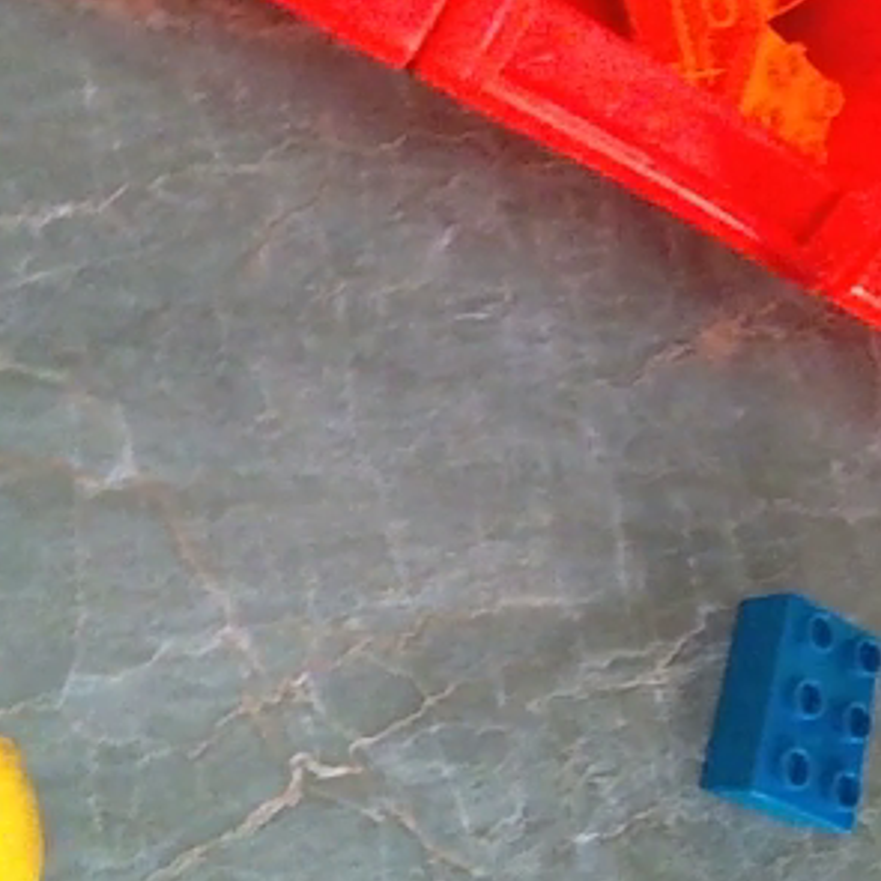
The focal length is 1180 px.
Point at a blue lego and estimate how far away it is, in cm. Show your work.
Pixel: (789, 742)
Endpoints: (776, 813), (820, 608)
Size in the image = sqrt((820 - 776)^2 + (813 - 608)^2) = 210 px
True size: about 4.8 cm
Depth = focal length * true size / size in the image = 1180 * 4.8 / 210 = 27.0 cm
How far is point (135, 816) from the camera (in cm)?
20.9
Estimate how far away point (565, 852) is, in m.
0.253
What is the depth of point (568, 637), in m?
0.267
